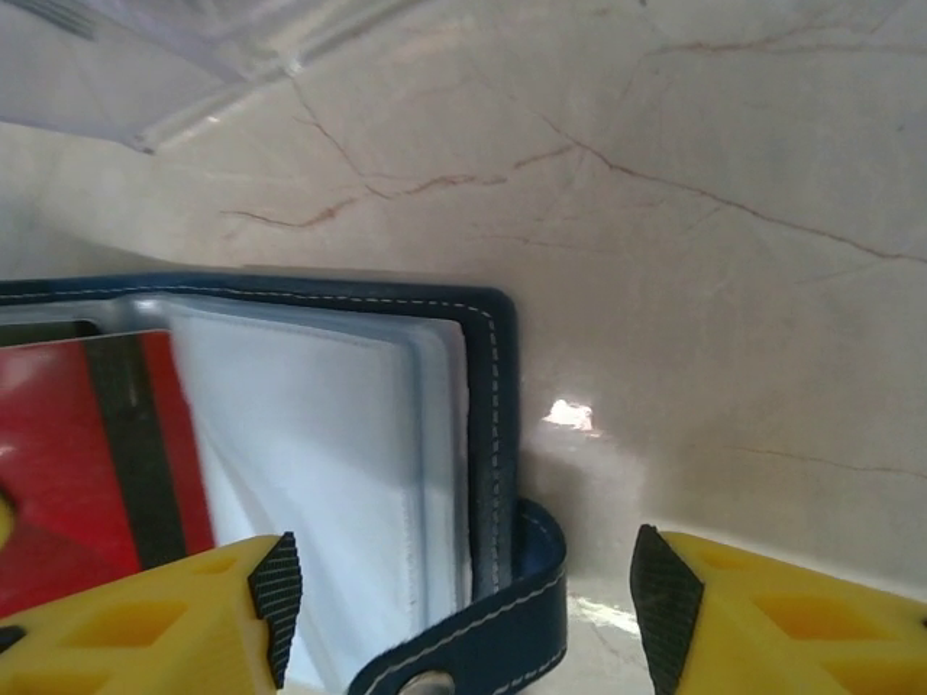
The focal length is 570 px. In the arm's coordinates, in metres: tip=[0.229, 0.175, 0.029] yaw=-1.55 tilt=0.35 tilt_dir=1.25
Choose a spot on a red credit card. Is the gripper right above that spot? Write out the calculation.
Red credit card: pixel (80, 464)
Where the gripper would land: (489, 514)
Offset right in the image ≈ -0.082 m
Offset up in the image ≈ 0.005 m
Image right, in the arm's axes = (cos(yaw), sin(yaw)) = (cos(-1.55), sin(-1.55)) = (0.021, -1.000)
Image up, in the arm's axes = (-sin(yaw), cos(yaw)) = (1.000, 0.021)
Move = offset right * image right + offset up * image up = -0.082 * (0.021, -1.000) + 0.005 * (1.000, 0.021) = (0.003, 0.082) m
Target = tip + move = (0.229, 0.175) + (0.003, 0.082) = (0.232, 0.257) m
Length of the move = sqrt(0.003^2 + 0.082^2) = 0.082 m
Lined up (within 0.02 m)? 0.082 >= 0.02, so no
